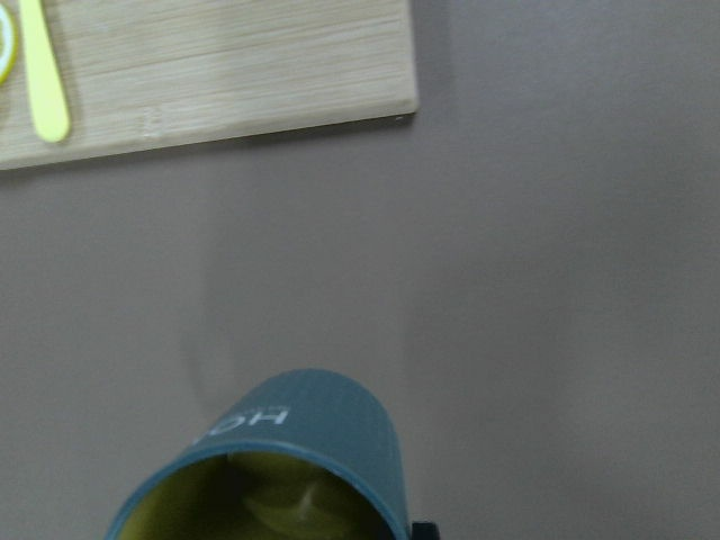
the point at (332, 38) depth	257 millimetres
estimated 3D distance, the point at (332, 38) to the point at (431, 178)	84 millimetres
camera range to the point at (431, 178)	263 millimetres
the point at (69, 394) observed depth	317 millimetres
the point at (458, 282) depth	261 millimetres
the point at (590, 521) distance from viewpoint	247 millimetres
